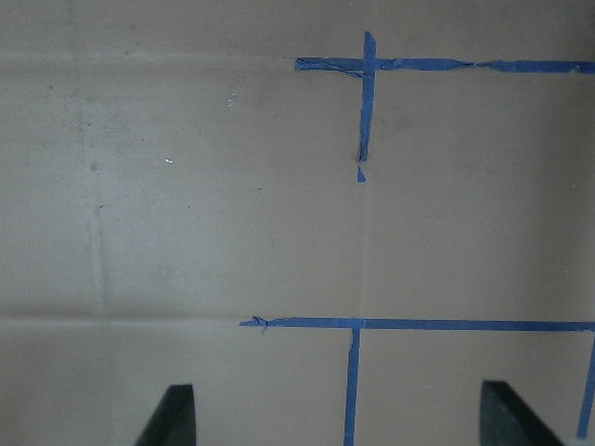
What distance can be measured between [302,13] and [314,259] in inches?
8.53

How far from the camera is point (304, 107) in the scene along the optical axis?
0.41 m

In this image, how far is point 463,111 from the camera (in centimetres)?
41.2

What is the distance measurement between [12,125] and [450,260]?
41.6 cm

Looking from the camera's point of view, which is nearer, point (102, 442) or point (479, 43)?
point (479, 43)

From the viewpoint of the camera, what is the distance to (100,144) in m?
0.42

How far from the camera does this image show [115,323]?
0.46m

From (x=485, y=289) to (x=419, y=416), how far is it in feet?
0.49

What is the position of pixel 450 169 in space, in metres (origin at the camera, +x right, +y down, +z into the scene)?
(0.137, -0.049, 0.423)

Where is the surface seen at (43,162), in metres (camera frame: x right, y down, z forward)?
(-0.229, -0.054, 0.424)

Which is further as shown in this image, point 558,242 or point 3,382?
point 3,382

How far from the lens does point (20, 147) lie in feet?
1.38

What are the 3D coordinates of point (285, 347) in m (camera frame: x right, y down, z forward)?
(-0.012, 0.123, 0.463)

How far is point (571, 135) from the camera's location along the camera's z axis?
0.41m

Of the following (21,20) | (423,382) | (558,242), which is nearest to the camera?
(21,20)

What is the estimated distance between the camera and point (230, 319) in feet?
1.50

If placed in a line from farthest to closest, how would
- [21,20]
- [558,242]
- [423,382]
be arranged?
1. [423,382]
2. [558,242]
3. [21,20]

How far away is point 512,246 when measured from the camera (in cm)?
43.8

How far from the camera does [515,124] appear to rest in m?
0.41

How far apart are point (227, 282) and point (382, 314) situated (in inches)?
5.99

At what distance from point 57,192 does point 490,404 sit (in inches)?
16.17

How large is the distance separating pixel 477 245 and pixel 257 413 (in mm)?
275

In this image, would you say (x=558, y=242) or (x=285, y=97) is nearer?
(x=285, y=97)
